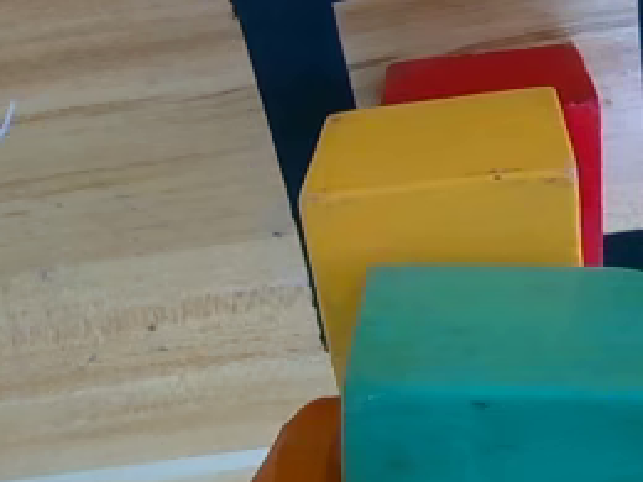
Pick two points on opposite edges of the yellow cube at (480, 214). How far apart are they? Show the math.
True span ≈ 4.0 cm
Edge pixels: (307, 253), (578, 193)
Span in pixels = sqrt((578 - 307)^2 + (253 - 193)^2) = 278 px
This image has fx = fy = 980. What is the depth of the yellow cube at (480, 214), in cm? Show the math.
Depth = focal length * true span / span in pixels = 980 * 4.0 / 278 = 14.1 cm
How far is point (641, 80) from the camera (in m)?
0.208
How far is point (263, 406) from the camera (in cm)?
25.5
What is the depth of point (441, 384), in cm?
10.6
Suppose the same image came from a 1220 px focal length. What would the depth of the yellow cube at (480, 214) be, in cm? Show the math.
Depth = focal length * true span / span in pixels = 1220 * 4.0 / 278 = 17.6 cm
